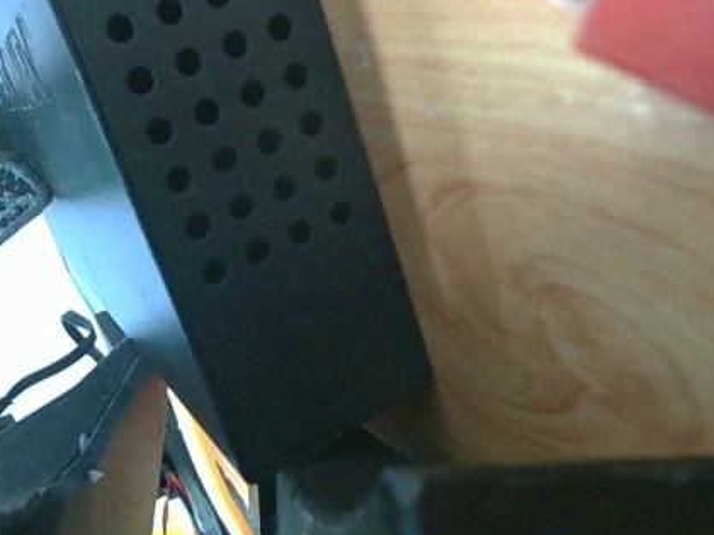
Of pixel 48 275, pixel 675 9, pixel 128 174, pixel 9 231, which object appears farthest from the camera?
pixel 48 275

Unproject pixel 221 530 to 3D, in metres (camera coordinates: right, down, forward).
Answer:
(-0.059, 0.113, 0.310)

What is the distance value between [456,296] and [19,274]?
0.618m

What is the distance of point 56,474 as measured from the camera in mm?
70

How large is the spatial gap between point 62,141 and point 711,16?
0.254 feet

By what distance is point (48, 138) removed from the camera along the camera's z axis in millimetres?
105

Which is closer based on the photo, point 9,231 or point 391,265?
point 391,265

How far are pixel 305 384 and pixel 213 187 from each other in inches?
0.96

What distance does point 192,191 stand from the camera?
0.070m

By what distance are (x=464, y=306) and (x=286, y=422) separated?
0.076 feet

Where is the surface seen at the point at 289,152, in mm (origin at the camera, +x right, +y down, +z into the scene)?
(-7, -12, 75)

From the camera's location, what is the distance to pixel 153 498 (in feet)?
0.414

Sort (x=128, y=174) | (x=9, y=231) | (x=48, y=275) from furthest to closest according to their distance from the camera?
(x=48, y=275), (x=9, y=231), (x=128, y=174)

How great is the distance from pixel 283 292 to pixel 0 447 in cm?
4.0

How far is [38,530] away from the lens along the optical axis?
0.057 m

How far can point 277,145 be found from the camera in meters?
0.074

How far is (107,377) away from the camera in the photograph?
0.106 m

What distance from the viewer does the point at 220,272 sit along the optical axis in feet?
0.241

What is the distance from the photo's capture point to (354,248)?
0.080 metres

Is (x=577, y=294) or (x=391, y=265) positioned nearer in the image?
(x=577, y=294)

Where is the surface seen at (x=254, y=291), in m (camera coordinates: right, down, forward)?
(-0.011, 0.002, 0.076)

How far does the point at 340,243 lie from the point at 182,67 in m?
0.025

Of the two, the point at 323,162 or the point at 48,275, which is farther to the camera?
the point at 48,275
